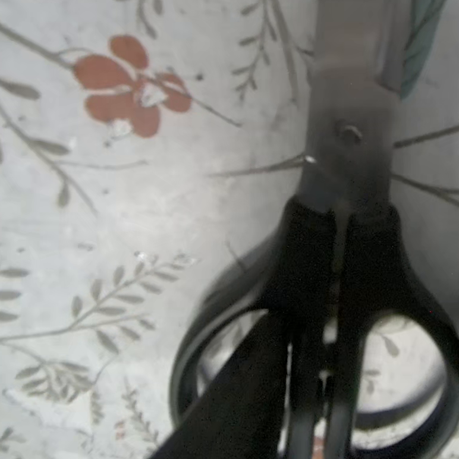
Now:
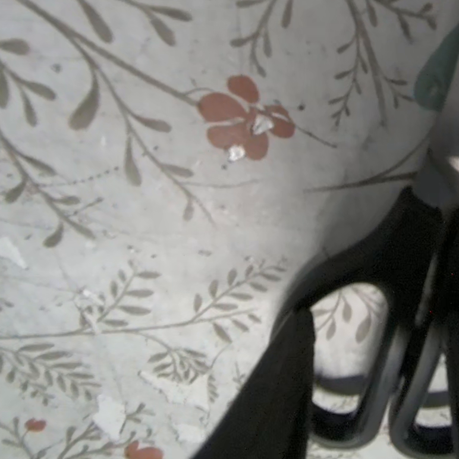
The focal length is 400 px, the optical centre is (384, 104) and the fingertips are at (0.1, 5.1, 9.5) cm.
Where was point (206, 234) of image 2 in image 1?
[86, 224]
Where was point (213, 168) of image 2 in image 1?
[93, 145]
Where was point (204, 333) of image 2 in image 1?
[85, 343]
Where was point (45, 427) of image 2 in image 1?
out of view
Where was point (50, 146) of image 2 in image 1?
out of view
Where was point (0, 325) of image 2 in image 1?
out of view
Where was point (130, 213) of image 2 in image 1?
out of view
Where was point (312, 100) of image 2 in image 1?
[212, 69]
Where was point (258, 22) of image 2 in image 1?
out of view
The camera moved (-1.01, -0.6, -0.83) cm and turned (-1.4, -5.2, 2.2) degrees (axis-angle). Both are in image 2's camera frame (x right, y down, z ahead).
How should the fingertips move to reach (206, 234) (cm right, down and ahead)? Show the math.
In image 1: (86, 224)
Lens distortion: small
With the camera's turn undone = (86, 224) rotated by (1.4, 5.2, -2.2) degrees = (145, 217)
Parallax in x = 145 - 206 = -61 px
Pixels from centre = 145 - 384 = -239 px
Depth = (focal length * move right - pixels from centre * move ahead) / parallax = (400 * (-1.01) - (-239) * (-0.83)) / (-61) = (-404 - 198.37) / (-61) = -602.37 / (-61) = 9.9 cm
Right of the camera ~ -4.4 cm
Down from the camera ~ 3.0 cm
From the fingertips = (right, down, depth) - fingertips = (-4.4, 3.0, 9.9) - (0.1, 5.1, 9.5) = (-4.5, -2.1, 0.4) cm
Between the fingers? maybe
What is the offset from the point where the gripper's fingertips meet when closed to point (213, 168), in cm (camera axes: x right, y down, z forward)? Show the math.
In image 1: (93, 145)
Lens distortion: small
With the camera's turn undone = (93, 145) rotated by (1.4, 5.2, -2.2) degrees = (147, 143)
Parallax in x = 147 - 213 = -66 px
Pixels from centre = 147 - 384 = -237 px
Depth = (focal length * move right - pixels from centre * move ahead) / parallax = (400 * (-1.01) - (-237) * (-0.83)) / (-66) = (-404 - 196.71) / (-66) = -600.71 / (-66) = 9.1 cm
Right of the camera = (x - centre x) * depth / focal length = (213 - 384) * 9.1 / 400 = -3.9 cm
Down from the camera = (y - centre y) * depth / focal length = (168 - 104) * 9.1 / 400 = 1.5 cm
From the fingertips = (right, down, depth) - fingertips = (-3.9, 1.5, 9.1) - (0.1, 5.1, 9.5) = (-4.0, -3.6, -0.4) cm
Between the fingers? no
